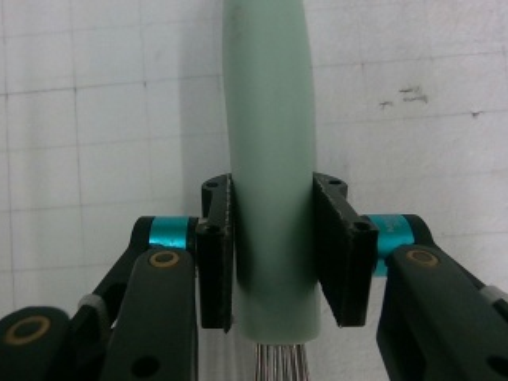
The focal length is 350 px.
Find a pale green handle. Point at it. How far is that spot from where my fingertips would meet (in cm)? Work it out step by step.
Where the fingertips would meet: at (261, 210), depth ≈ 11.2 cm
Pale green handle: at (265, 45), depth ≈ 8.1 cm
Forward = object depth - fingertip depth = 8.1 - 11.2 = -3.1 cm
Right of the fingertips ≈ -0.1 cm
Down from the fingertips ≈ -4.1 cm
Distance = √(forward² + right² + down²) = √((-3.1)² + (-0.1)² + (-4.1)²) = 5.1 cm
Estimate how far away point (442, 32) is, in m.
0.114
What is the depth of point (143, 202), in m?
0.112
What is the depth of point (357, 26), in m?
0.114
